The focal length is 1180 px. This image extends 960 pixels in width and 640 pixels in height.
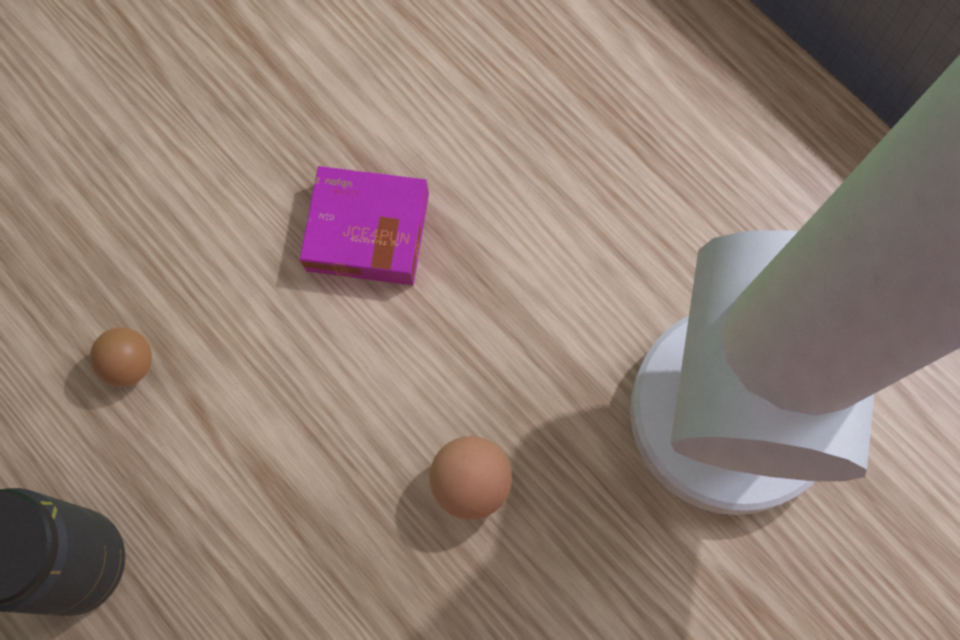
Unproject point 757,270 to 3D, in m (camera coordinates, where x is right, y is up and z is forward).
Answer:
(0.153, 0.027, 0.648)

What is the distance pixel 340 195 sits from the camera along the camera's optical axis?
86.3cm

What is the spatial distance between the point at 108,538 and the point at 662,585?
37.8 cm

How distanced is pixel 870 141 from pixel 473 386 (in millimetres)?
354

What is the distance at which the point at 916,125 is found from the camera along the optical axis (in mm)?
390

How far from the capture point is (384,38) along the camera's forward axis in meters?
0.929

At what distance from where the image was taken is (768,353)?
0.576 meters

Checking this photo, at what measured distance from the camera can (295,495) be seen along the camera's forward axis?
835 millimetres

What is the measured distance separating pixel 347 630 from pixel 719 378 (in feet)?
1.090

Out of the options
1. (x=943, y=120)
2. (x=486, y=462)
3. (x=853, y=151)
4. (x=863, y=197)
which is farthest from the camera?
(x=853, y=151)

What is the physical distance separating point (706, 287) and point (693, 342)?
0.032 meters

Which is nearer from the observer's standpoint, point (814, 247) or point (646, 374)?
point (814, 247)

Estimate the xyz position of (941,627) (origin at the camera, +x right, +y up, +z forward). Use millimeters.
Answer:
(312, -208, 796)

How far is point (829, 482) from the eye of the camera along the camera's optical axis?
2.706ft

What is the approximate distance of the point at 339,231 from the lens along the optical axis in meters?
0.855

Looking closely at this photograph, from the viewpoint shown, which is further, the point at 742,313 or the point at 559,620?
the point at 559,620

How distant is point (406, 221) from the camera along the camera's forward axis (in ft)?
2.807

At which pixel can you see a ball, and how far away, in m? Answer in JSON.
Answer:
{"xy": [120, 357], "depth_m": 0.824}
